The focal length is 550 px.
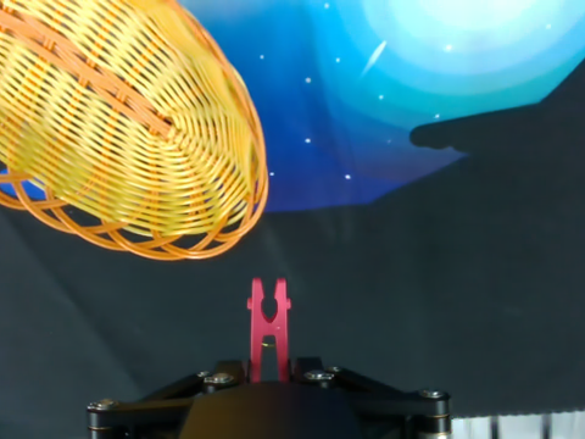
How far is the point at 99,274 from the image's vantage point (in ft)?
1.262

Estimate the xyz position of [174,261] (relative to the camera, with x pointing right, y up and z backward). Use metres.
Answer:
(-0.080, -0.028, -0.370)

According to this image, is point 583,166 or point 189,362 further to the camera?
point 189,362

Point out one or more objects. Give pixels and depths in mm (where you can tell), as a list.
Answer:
- clamp (268,328)
- basket (99,134): 289 mm

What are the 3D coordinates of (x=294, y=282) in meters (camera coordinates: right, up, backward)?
(0.001, -0.043, -0.375)

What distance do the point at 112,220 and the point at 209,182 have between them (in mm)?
58

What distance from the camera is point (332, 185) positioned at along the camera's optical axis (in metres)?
0.319

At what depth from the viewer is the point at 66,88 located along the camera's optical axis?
274 millimetres

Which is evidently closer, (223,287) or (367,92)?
(367,92)

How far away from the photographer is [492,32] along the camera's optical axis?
25.3 centimetres

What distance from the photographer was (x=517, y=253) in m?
0.343

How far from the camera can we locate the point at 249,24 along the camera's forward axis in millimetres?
258

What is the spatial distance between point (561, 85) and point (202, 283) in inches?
9.71

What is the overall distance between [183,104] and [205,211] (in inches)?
2.33

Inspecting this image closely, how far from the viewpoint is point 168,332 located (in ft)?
1.382

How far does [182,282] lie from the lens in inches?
15.08

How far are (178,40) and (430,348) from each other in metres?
0.285

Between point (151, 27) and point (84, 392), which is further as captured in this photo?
point (84, 392)
